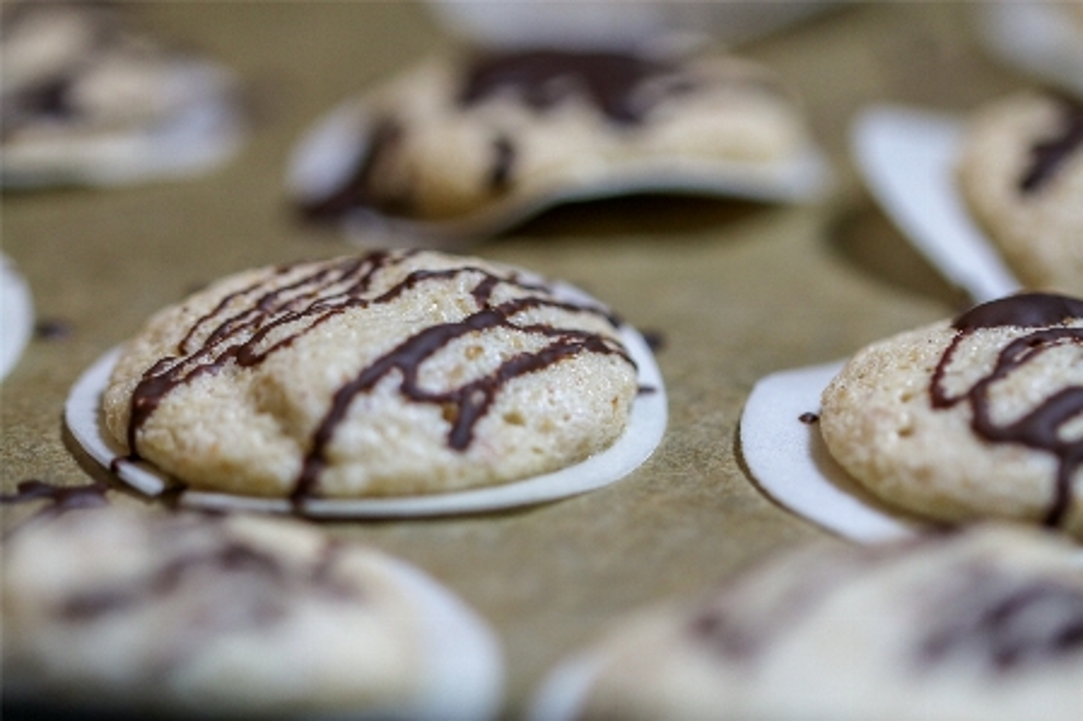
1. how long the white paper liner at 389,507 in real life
Around 6.1 centimetres.
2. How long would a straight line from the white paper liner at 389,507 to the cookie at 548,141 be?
Around 9.3 centimetres.
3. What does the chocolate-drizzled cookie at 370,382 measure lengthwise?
Around 5.7 centimetres.
